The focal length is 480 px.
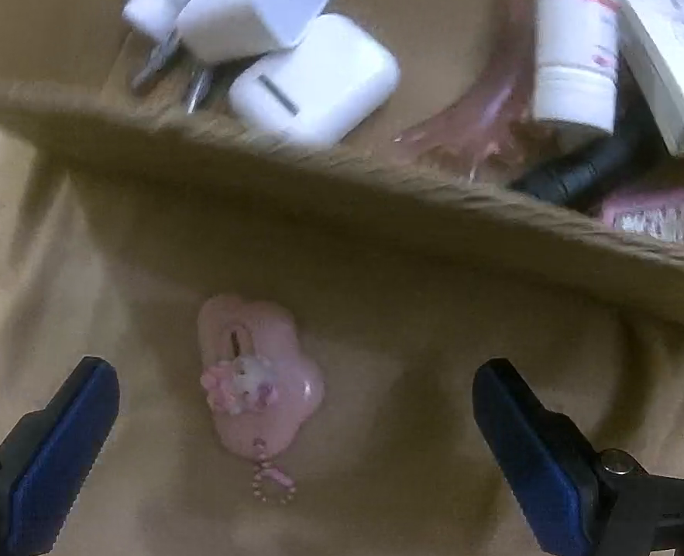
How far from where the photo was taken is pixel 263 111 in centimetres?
15.1

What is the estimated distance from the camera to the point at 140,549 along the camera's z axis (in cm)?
14.9

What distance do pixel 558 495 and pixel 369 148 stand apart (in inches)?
4.94

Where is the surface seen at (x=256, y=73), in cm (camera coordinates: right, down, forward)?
(-2.9, -7.0, 15.2)

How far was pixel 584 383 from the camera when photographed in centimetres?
13.6

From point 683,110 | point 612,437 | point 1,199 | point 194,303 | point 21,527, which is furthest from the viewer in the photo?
point 1,199

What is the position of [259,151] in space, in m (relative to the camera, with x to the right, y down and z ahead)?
(-0.011, -0.018, 0.064)

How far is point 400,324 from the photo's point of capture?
0.487 feet

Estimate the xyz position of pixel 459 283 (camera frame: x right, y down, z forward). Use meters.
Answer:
(0.037, 0.002, 0.147)

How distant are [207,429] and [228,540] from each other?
41 millimetres

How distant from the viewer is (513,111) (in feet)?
0.497

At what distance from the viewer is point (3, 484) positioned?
2.42 inches

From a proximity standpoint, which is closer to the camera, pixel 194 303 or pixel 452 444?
pixel 452 444

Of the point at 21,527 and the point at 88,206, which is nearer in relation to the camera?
the point at 21,527

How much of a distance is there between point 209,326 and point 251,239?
0.033 metres

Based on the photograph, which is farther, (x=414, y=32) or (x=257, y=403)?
(x=414, y=32)

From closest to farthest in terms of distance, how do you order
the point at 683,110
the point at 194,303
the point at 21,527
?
the point at 21,527 → the point at 683,110 → the point at 194,303

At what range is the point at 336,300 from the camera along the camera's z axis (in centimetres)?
15.3

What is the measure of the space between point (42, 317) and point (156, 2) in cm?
14.0

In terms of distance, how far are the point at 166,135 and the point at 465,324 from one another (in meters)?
0.107

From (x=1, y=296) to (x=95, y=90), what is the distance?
10.4 cm

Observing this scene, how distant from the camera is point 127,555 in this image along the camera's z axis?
0.149 m

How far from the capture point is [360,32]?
0.500 ft
